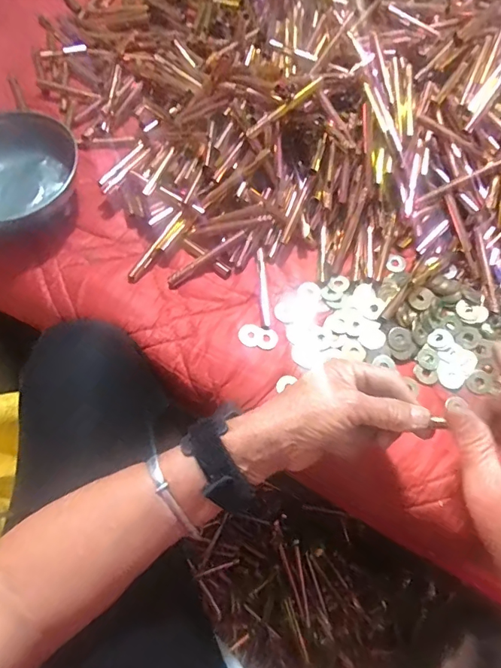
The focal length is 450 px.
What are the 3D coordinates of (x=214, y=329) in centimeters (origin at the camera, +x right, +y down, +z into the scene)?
(-3.5, -0.4, 43.8)

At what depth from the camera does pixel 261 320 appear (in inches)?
17.37

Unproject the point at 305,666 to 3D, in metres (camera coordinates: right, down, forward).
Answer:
(0.073, 0.444, 0.607)

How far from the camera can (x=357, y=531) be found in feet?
2.28

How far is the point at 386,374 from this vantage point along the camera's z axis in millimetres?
340

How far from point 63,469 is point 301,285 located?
0.29 meters

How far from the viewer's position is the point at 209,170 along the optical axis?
1.549 ft

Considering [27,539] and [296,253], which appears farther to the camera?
[296,253]

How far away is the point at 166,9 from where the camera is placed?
60.6 centimetres

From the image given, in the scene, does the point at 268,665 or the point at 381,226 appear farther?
the point at 268,665

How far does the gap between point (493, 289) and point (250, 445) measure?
297mm

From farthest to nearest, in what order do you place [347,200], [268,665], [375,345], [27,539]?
[268,665], [347,200], [375,345], [27,539]

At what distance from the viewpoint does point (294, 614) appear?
24.32 inches

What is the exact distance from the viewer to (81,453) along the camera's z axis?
0.44 meters

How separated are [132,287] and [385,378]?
0.26 metres

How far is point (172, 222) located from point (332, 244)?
16.7cm

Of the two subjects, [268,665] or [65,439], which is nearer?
[65,439]

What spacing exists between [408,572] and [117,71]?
2.651 ft

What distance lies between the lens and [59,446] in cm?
43.2

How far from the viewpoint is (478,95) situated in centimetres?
44.7

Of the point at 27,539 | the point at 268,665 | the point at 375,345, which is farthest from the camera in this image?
the point at 268,665

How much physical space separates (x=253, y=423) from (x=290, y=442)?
29 millimetres

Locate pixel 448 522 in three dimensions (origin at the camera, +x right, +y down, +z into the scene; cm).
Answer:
(16.3, 15.5, 37.4)
